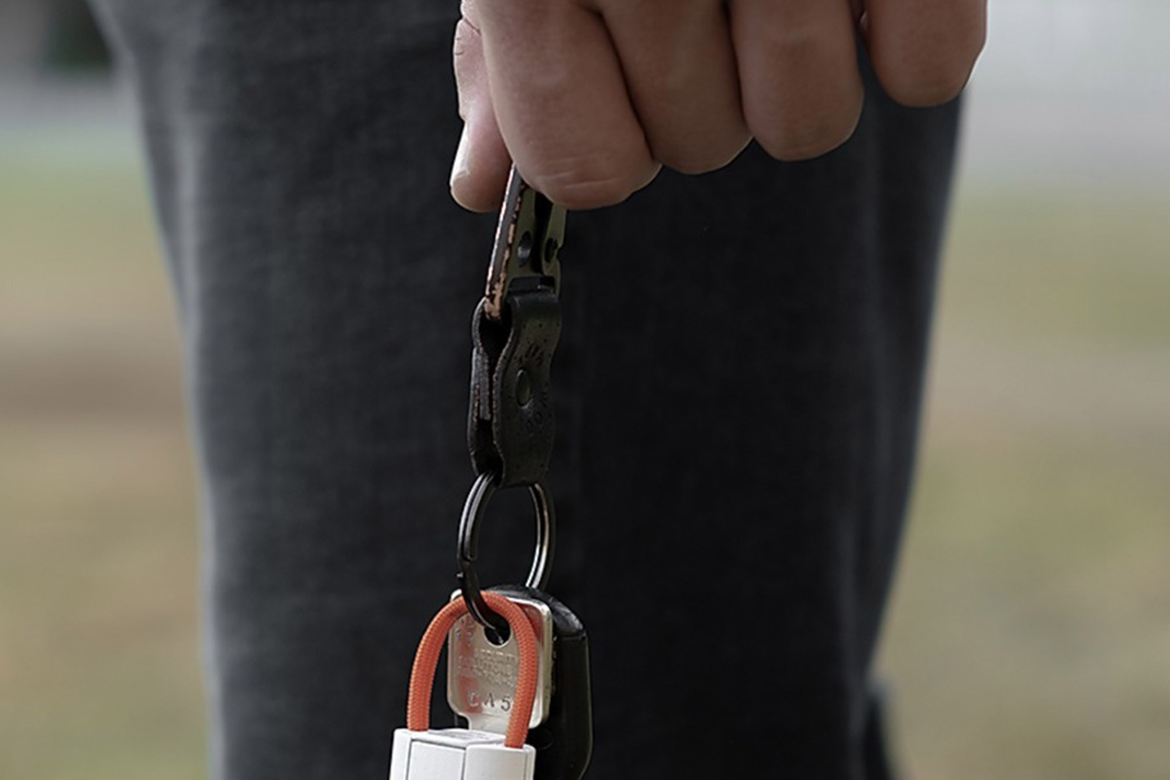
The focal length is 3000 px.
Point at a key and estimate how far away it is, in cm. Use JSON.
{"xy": [549, 739], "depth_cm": 43.8}
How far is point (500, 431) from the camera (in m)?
0.438
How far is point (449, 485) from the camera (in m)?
0.498
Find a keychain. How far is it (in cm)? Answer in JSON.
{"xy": [506, 716], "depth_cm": 44.6}
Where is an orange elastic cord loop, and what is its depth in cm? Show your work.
Position in the image: (434, 656)
Edges: (411, 673), (537, 658)
Size in pixels = √((537 − 411)² + (673 − 658)²) = 127 px
True size ≈ 1.9 cm
Depth = focal length × true size ÷ size in pixels = 3000 × 1.9 ÷ 127 = 44.9 cm
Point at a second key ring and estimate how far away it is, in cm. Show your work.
Position in the image: (472, 550)
Edges: (490, 640), (527, 485)
Size in pixels = √((527 − 490)² + (640 − 485)²) = 159 px
True size ≈ 2.3 cm
Depth = focal length × true size ÷ size in pixels = 3000 × 2.3 ÷ 159 = 43.4 cm
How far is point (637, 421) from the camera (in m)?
0.503
